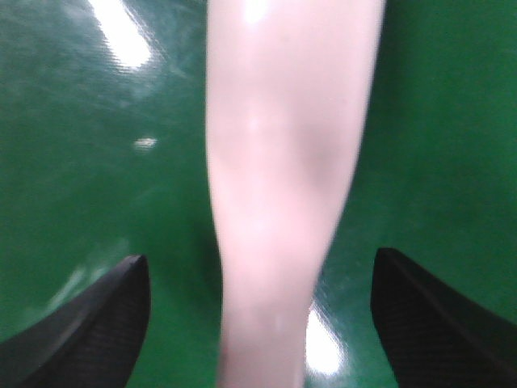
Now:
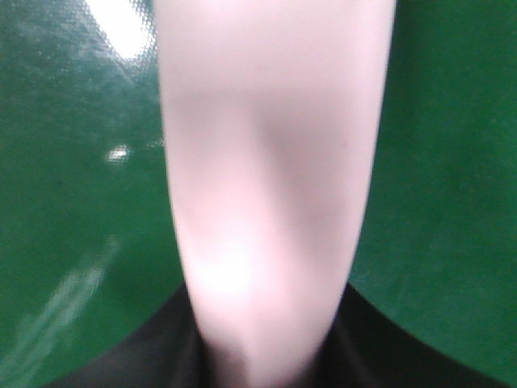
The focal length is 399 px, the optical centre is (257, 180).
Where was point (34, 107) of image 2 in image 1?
[73, 78]
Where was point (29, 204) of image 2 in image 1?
[64, 163]
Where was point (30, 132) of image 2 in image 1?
[68, 99]
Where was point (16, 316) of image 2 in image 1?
[45, 266]
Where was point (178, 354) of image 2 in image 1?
on the gripper
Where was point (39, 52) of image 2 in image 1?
[80, 31]
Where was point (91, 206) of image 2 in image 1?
[117, 166]
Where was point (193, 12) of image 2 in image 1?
out of view
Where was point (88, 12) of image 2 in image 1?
out of view
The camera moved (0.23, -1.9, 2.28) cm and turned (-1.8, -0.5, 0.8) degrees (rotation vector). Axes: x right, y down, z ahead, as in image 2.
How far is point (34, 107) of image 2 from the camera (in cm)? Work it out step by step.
In image 1: (73, 78)
Lens distortion: small
Corrected for the turn = (73, 78) rotated by (1.8, 0.5, -0.8) degrees = (74, 68)
Shift in x = 74 - 34 = 40 px
Pixels from centre = 74 - 257 = -183 px
Depth = (focal length × move right - pixels from centre × move ahead) / shift = (399 × 0.23 - (-183) × 2.28) / 40 = (91.77 - (-417.24)) / 40 = 509.01 / 40 = 12.7 cm
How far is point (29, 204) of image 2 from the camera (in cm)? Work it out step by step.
In image 1: (64, 163)
Lens distortion: small
Corrected for the turn = (64, 163) rotated by (1.8, 0.5, -0.8) degrees = (68, 153)
Shift in y = 153 - 204 = -51 px
Pixels from centre = 153 - 180 = -27 px
Depth = (focal length × move down - pixels from centre × move ahead) / shift = (399 × (-1.9) - (-27) × 2.28) / (-51) = (-758.1 - (-61.56)) / (-51) = -696.54 / (-51) = 13.7 cm
